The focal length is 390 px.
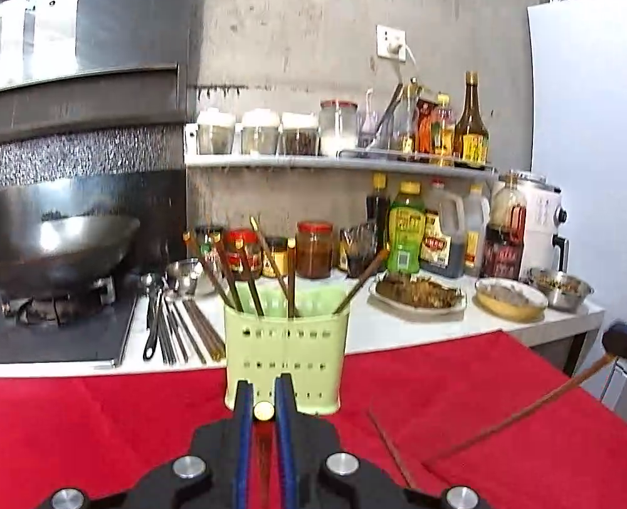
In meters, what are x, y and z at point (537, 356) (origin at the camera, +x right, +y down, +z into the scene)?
(0.408, 0.168, 0.594)

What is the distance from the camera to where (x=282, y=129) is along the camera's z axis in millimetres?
813

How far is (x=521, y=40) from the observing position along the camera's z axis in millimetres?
1044

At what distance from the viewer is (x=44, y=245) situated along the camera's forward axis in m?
0.70

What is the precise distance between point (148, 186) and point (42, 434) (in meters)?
0.62

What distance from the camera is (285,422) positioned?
0.10 m

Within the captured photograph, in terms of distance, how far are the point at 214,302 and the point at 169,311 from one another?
0.10 m

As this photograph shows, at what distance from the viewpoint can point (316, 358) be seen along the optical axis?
0.42 m

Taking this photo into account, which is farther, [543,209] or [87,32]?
[543,209]

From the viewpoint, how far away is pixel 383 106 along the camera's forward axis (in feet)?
2.81

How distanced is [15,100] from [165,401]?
76.0cm

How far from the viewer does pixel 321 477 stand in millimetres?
73

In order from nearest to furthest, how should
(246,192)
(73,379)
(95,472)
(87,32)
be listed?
(95,472) < (73,379) < (87,32) < (246,192)

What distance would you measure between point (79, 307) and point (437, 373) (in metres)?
0.63

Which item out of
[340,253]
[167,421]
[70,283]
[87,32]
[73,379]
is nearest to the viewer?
[167,421]

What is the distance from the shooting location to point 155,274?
0.88m

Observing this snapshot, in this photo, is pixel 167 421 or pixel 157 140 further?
pixel 157 140

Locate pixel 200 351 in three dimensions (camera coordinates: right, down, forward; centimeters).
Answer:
(-17.2, 14.7, 55.8)

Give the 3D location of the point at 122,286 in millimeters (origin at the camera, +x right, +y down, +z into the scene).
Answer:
(-422, 64, 781)

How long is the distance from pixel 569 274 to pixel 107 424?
1.24m

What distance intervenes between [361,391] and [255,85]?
2.335ft

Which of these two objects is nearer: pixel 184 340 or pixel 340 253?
pixel 184 340

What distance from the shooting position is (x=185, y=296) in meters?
0.76
